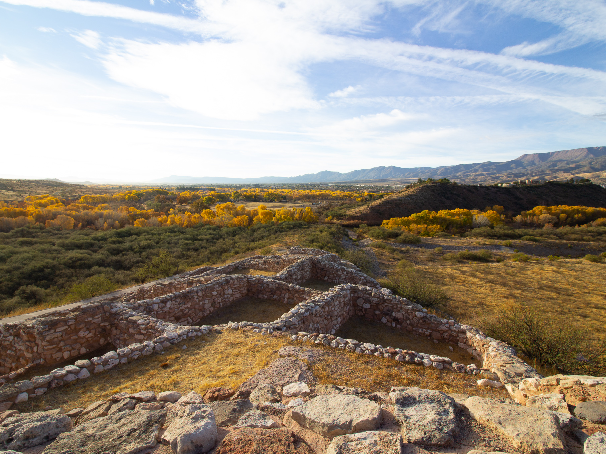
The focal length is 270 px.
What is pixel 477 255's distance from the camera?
23079mm

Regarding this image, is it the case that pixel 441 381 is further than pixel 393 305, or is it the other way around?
pixel 393 305

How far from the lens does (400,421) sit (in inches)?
119

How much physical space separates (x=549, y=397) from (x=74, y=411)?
21.1 ft

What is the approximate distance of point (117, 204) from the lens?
4700 centimetres

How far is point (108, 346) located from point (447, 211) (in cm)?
4312

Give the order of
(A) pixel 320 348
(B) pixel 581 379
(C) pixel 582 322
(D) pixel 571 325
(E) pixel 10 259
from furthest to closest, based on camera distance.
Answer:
1. (E) pixel 10 259
2. (C) pixel 582 322
3. (D) pixel 571 325
4. (A) pixel 320 348
5. (B) pixel 581 379

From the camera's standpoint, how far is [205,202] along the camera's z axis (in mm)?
53474

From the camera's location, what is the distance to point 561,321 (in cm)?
1062

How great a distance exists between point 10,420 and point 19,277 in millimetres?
15826

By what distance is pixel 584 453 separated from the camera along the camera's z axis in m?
2.42

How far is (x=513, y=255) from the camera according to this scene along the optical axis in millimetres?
23529

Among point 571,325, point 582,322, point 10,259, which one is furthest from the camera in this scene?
point 10,259

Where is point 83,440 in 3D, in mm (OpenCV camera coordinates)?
(-2331, 2269, 2715)

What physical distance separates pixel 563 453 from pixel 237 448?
2960mm

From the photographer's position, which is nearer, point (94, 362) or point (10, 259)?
point (94, 362)

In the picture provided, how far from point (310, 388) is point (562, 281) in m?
19.9

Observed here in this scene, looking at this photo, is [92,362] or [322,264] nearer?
[92,362]

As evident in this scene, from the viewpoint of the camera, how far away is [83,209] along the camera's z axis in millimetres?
33564

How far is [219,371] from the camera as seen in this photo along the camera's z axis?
5.29 metres

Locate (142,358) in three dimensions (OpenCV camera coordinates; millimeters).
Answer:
(-3581, 2913, 5738)

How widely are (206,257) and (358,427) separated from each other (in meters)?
18.7

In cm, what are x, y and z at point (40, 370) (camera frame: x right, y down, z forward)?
(-642, 352, 621)
